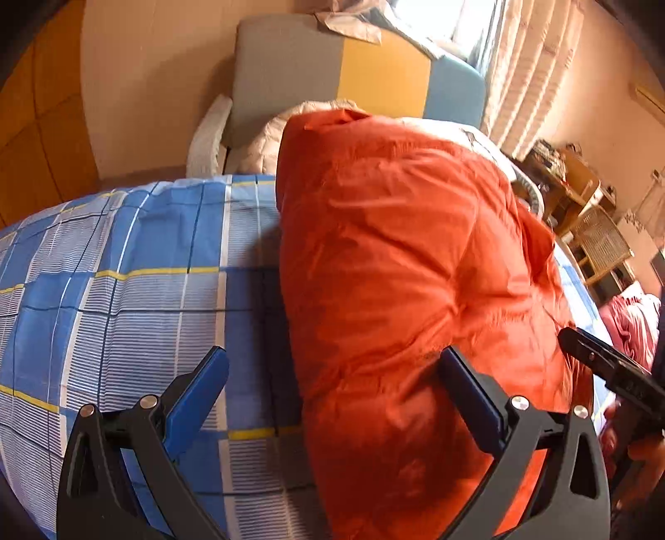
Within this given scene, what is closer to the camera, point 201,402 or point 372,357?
point 201,402

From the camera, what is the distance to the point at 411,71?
71.6 centimetres

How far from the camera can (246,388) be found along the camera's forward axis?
0.570ft

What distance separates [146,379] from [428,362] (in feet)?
0.643

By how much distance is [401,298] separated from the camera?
0.367ft

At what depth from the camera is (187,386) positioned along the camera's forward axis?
7.6 cm

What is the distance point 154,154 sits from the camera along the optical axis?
861 millimetres

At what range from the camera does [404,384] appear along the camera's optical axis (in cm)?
10.0

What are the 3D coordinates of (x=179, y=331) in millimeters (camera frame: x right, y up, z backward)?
(-125, -42, -182)

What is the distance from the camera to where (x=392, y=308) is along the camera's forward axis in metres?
0.111

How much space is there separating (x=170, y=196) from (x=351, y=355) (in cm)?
30.6

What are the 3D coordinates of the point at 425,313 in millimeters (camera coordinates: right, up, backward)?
(43, -15, -111)

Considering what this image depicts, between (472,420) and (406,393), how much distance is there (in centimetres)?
3.2

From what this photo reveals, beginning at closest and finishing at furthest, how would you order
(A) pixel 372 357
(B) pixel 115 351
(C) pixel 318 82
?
1. (A) pixel 372 357
2. (B) pixel 115 351
3. (C) pixel 318 82

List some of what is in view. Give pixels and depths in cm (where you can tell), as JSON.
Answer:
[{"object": "pink garment", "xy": [631, 324]}, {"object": "blue checked bed cover", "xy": [125, 270], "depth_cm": 19.8}]

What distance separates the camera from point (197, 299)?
0.203 metres

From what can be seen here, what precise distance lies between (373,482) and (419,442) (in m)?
0.026

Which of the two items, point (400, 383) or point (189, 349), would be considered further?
point (189, 349)
